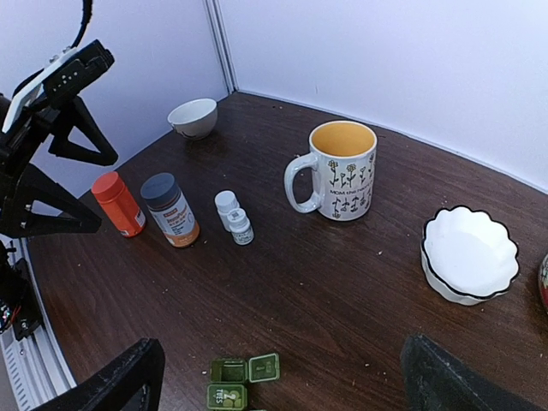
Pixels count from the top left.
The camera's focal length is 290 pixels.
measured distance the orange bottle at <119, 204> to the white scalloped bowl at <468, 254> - 51.3 centimeters.
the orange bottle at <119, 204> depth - 40.5 centimeters.
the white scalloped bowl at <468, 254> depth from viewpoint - 33.0 centimeters.
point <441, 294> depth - 30.5 centimeters.
